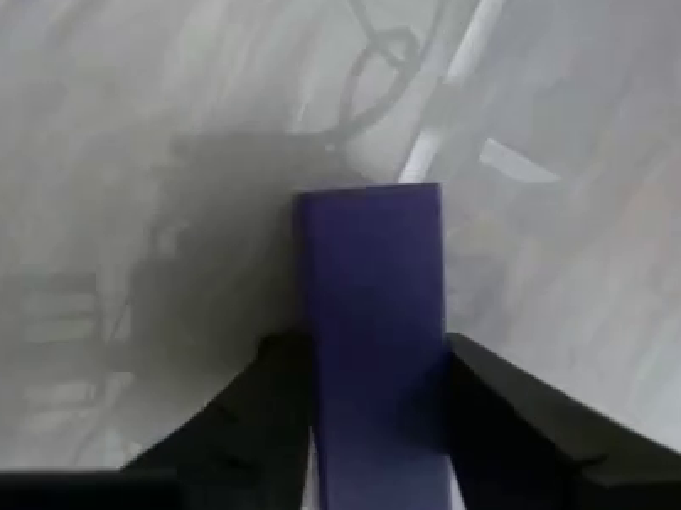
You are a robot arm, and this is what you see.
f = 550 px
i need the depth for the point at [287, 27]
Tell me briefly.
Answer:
That's 3.9 inches.
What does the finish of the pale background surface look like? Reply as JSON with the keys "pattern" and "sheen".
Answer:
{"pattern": "soft, cloudy streaks", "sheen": "slightly glossy"}
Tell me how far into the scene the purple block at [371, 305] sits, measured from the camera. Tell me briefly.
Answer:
The purple block at [371, 305] sits about 3.6 inches away.
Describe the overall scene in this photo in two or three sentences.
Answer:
A dark gripper reaches in from the bottom of the view, with a purple rectangular block between its two fingers. Behind it is a pale grey, slightly glossy surface with soft streaks, a bright whitish line and a shadow cast on the left.
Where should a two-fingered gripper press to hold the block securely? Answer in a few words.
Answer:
On its two long opposite sides.
